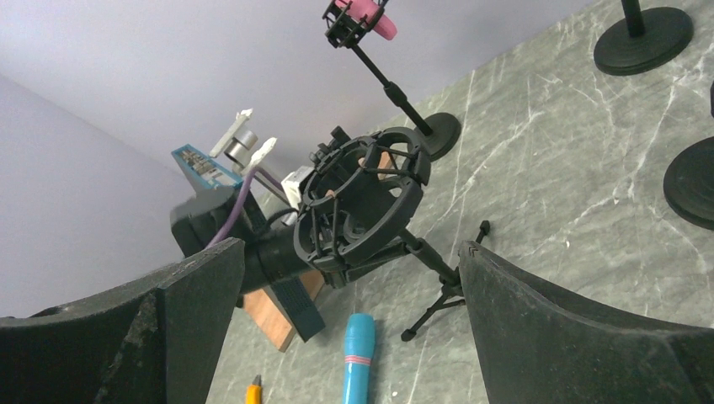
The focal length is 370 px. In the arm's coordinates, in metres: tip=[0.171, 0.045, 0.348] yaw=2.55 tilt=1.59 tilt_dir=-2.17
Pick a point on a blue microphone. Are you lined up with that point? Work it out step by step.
Blue microphone: at (360, 332)
Spot straight below the gripper: (590, 400)
Offset right in the image ≈ -0.255 m
Offset up in the image ≈ 0.116 m
Image right, in the arm's axes = (cos(yaw), sin(yaw)) = (cos(2.55), sin(2.55)) = (-0.830, 0.558)
Image up, in the arm's axes = (-sin(yaw), cos(yaw)) = (-0.558, -0.830)
Move = offset right × image right + offset up × image up = -0.255 × (-0.830, 0.558) + 0.116 × (-0.558, -0.830) = (0.147, -0.239) m
New position = tip + move = (0.171, 0.045) + (0.147, -0.239) = (0.318, -0.194) m
Distance to move = √(0.147² + (-0.239)²) = 0.281 m
Lined up (within 0.02 m)? 0.281 ≥ 0.02, so no
